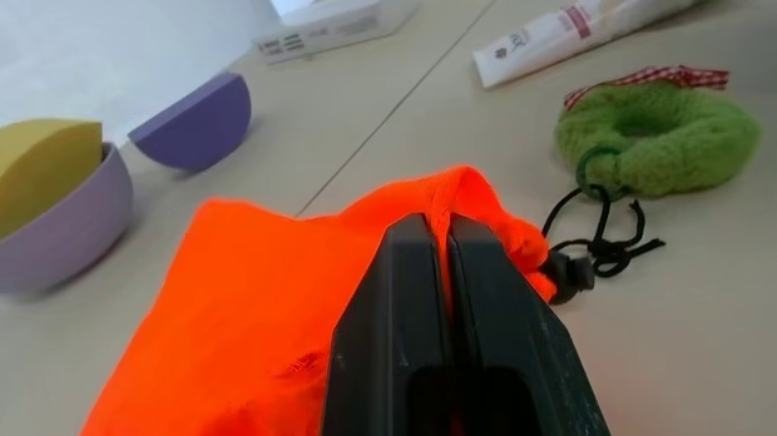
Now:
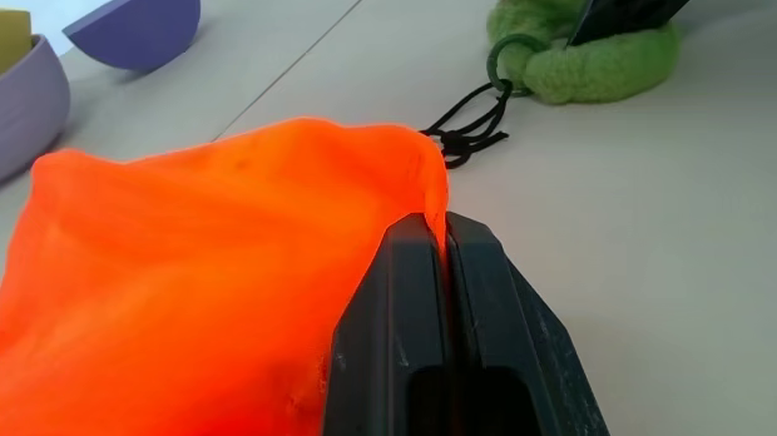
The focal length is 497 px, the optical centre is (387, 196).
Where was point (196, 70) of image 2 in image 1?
[249, 169]
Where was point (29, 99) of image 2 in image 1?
[100, 203]
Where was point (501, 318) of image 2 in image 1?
on the gripper
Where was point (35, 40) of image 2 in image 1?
[106, 149]
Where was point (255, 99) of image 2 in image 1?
[308, 202]
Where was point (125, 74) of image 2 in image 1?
[182, 172]
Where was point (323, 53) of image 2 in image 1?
[370, 156]
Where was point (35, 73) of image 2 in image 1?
[107, 179]
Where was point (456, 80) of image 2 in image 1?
[501, 190]
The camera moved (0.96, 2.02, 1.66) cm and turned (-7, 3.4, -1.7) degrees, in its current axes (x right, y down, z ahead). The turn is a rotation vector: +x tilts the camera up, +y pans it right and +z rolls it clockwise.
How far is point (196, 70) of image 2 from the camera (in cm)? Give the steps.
Same point in image 1: (249, 169)
Lens distortion: small
Without the rotation = (249, 169) rotated by (7, -3.4, 1.7) degrees = (216, 102)
Shift in y = 102 − 70 = 32 px
Pixels from centre = 102 − 196 = -94 px
Depth = (focal length × move down − pixels from centre × move ahead) ÷ shift = (497 × 2.02 − (-94) × 1.66) ÷ 32 = (1003.94 − (-156.04)) ÷ 32 = 1159.98 ÷ 32 = 36.2 cm
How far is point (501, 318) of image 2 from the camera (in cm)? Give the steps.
Same point in image 1: it moves with the camera, so can't triangulate
Depth ≈ 6.5 cm
